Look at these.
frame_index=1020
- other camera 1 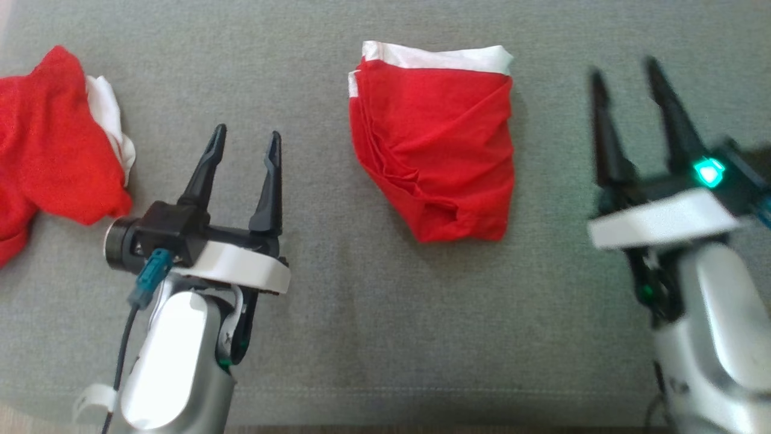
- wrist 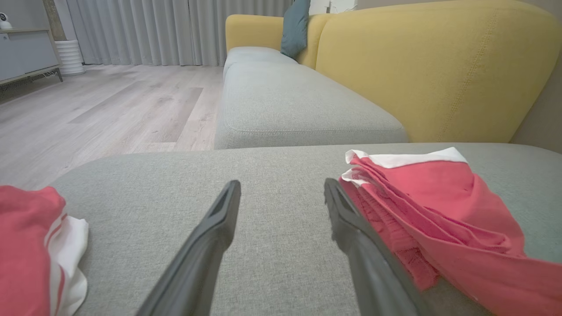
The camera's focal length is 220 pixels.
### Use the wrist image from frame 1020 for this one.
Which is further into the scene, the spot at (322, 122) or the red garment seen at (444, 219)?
spot at (322, 122)

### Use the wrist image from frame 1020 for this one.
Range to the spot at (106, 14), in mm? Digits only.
2738

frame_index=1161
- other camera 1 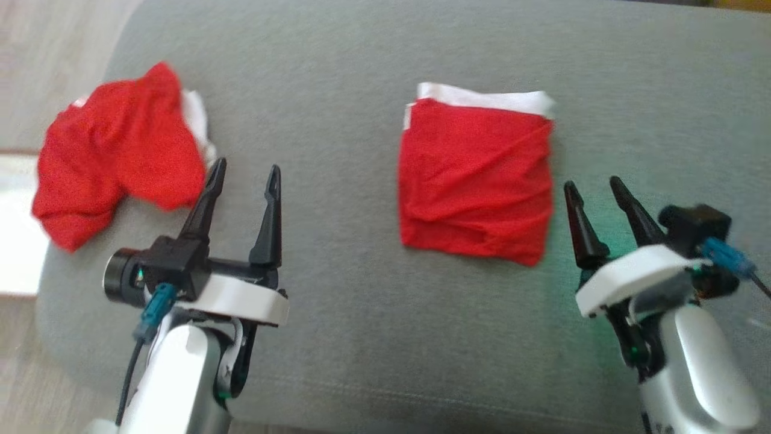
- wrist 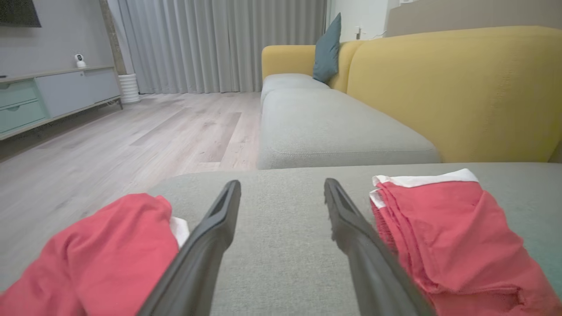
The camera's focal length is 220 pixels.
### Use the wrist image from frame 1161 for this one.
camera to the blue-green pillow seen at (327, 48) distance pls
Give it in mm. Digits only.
1747

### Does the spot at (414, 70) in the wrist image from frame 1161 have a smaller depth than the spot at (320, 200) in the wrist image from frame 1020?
No.

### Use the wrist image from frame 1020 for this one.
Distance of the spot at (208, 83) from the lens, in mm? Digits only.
2384

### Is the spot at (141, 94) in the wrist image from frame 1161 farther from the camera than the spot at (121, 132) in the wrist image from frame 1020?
Yes.

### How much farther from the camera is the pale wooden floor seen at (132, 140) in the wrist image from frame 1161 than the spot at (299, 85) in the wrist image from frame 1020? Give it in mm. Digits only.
799

